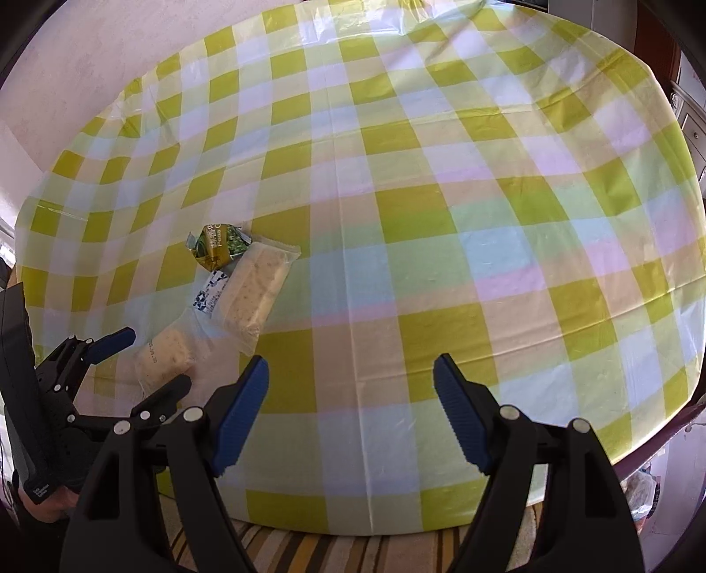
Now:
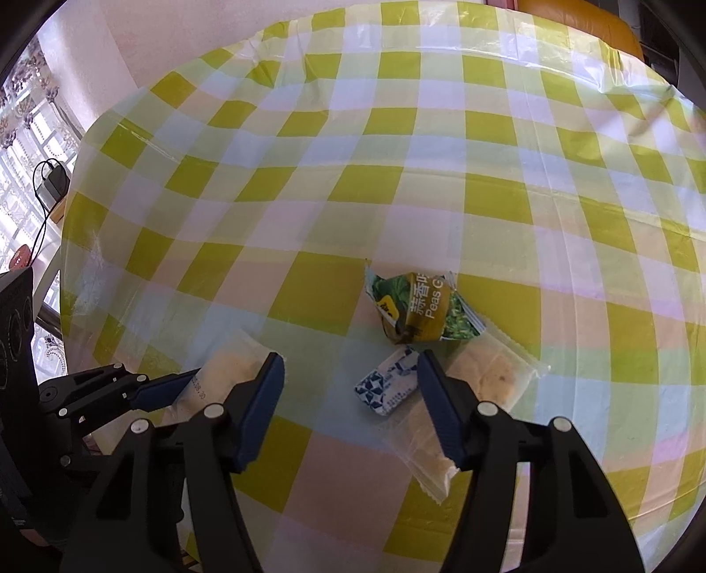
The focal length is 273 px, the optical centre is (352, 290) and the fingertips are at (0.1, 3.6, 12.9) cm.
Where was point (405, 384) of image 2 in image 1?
[215, 290]
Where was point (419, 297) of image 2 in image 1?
[213, 238]
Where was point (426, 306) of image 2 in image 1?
[216, 241]
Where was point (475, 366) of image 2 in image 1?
[250, 263]
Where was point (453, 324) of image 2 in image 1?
[232, 244]
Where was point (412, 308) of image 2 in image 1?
[212, 246]
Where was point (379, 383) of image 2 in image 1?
[202, 295]
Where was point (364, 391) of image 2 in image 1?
[196, 303]
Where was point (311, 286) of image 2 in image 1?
[175, 263]
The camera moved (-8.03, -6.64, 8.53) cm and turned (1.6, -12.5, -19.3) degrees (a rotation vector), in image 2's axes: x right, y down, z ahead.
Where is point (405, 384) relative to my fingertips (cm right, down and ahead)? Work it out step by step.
Same point in image 1: (215, 290)
Lens distortion: too large to triangulate
Depth: about 12.1 cm
Right of the camera: about 2.5 cm
Down from the camera: about 4.4 cm
Offset = (right, down, depth) - fingertips = (2.5, 4.4, 12.1) - (0.1, 3.6, 12.9) = (2.4, 0.8, -0.8) cm
Between the fingers? maybe
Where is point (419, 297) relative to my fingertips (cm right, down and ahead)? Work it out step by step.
Same point in image 1: (213, 238)
Lens distortion: too large to triangulate
Depth: about 12.1 cm
Right of the camera = (x - centre x) * depth / focal length = (419 - 352) * 12.1 / 273 = 3.0 cm
Down from the camera = (y - centre y) * depth / focal length = (297 - 290) * 12.1 / 273 = 0.3 cm
Offset = (right, down, depth) - fingertips = (3.0, 0.3, 12.1) - (0.1, 3.6, 12.9) = (2.9, -3.3, -0.8) cm
Between the fingers? no
